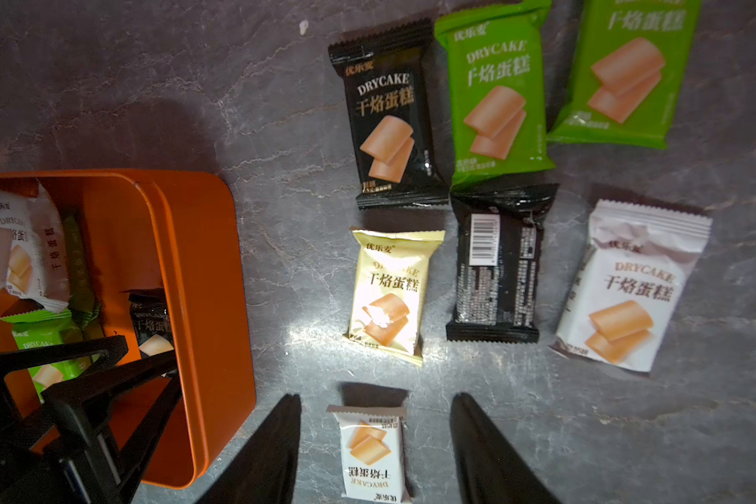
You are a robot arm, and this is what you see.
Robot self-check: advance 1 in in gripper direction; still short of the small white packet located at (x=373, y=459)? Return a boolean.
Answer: True
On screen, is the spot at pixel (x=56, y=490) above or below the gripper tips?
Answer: The spot at pixel (x=56, y=490) appears below the gripper tips in the photo.
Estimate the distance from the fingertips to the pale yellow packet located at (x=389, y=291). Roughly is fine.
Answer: 8 cm, roughly.
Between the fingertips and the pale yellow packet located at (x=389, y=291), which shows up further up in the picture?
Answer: The pale yellow packet located at (x=389, y=291) is further up in the picture.
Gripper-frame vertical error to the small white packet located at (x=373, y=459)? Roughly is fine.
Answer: Move 13 cm down.
